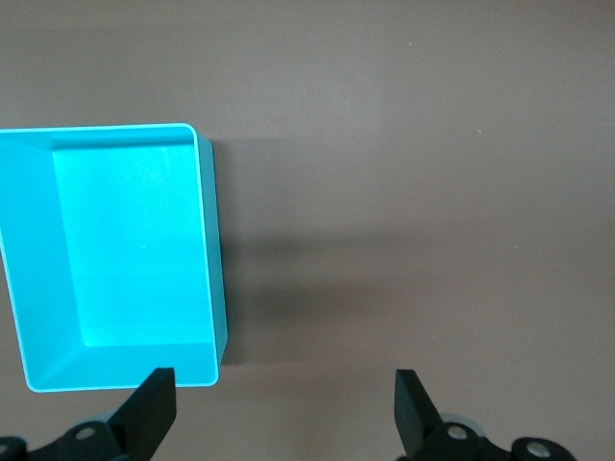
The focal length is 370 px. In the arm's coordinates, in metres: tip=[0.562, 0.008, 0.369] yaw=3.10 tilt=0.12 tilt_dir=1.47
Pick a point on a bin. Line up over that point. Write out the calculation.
Bin: pixel (207, 241)
Going straight down, the gripper lands at: (304, 223)
Error right in the picture: about -0.114 m
Error up in the picture: about -0.002 m
Picture right, in the arm's axes = (cos(yaw), sin(yaw)) = (cos(3.10), sin(3.10)) = (-0.999, 0.042)
Picture up, in the arm's axes = (-sin(yaw), cos(yaw)) = (-0.042, -0.999)
Move = error right * picture right + error up * picture up = -0.114 * (-0.999, 0.042) + (-0.002) * (-0.042, -0.999) = (0.114, -0.003) m
New position = tip + move = (0.562, 0.008) + (0.114, -0.003) = (0.676, 0.005) m
Distance to move = sqrt(0.114^2 + (-0.003)^2) = 0.114 m
Lined up already (within 0.02 m)? 0.114 >= 0.02, so no
